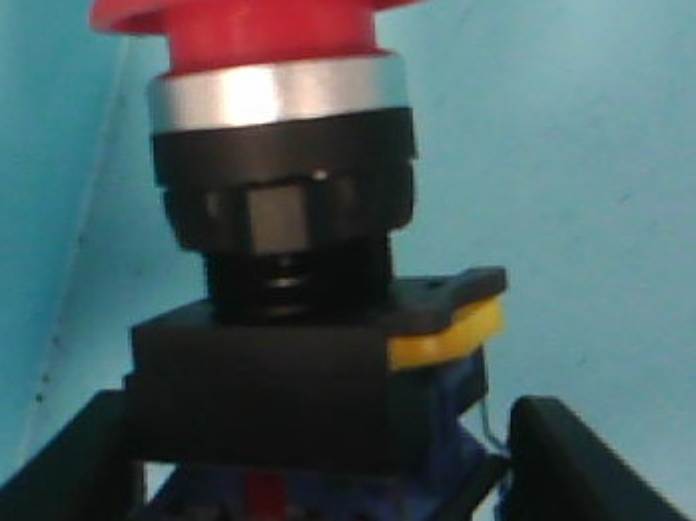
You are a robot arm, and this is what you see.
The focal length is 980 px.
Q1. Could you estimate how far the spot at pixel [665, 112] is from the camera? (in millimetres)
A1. 199 millimetres.

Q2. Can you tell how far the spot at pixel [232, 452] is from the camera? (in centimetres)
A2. 9.9 centimetres.

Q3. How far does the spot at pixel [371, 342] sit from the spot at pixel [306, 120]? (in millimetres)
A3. 23 millimetres.

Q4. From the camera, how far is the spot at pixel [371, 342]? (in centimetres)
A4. 9.3 centimetres.

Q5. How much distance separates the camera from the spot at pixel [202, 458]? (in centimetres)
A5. 10.0 centimetres.

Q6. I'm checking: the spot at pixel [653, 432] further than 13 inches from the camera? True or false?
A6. False.

